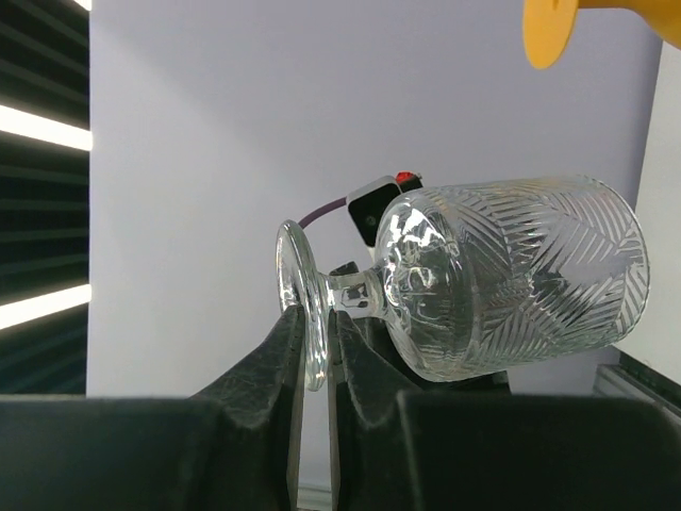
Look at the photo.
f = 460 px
Seen from the camera, pixel (72,266) lies at a depth of 233.4 cm.
Of pixel (451,98) and pixel (445,200), the one in front from the camera's view is pixel (445,200).
Pixel (598,111) has a depth from the camera of 74.2 cm.
